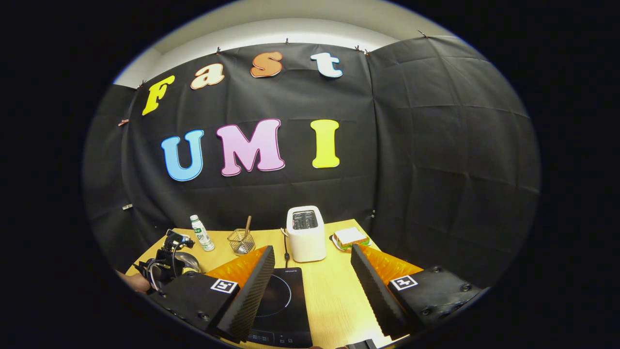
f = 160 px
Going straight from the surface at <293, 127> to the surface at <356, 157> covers 47.0 cm.
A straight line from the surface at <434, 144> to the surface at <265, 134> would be 98.8 cm long.
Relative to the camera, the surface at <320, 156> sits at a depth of 94.8 cm.
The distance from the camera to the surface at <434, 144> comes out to 66.2 cm.
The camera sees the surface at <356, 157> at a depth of 101.8 cm.
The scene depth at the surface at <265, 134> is 84.3 cm.
